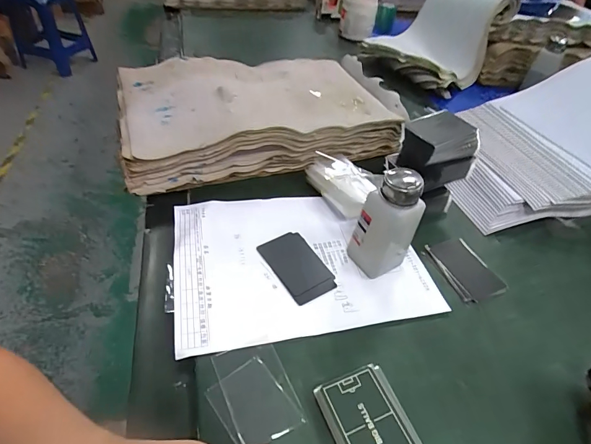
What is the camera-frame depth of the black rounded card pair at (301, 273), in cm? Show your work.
Opposite edges: (275, 238), (320, 296)
Physical size across the line of sight: about 8.7 cm
Apparent size = sqrt((320 - 275)^2 + (296 - 238)^2) = 73 px
Focal length: about 360 px
Distance from the camera = focal length * physical size / apparent size = 360 * 8.7 / 73 = 42.9 cm
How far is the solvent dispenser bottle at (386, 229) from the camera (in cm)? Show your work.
Opposite edges: (412, 169), (366, 276)
Physical size across the line of sight: about 12.8 cm
Apparent size = sqrt((412 - 366)^2 + (276 - 169)^2) = 116 px
Distance from the camera = focal length * physical size / apparent size = 360 * 12.8 / 116 = 39.7 cm
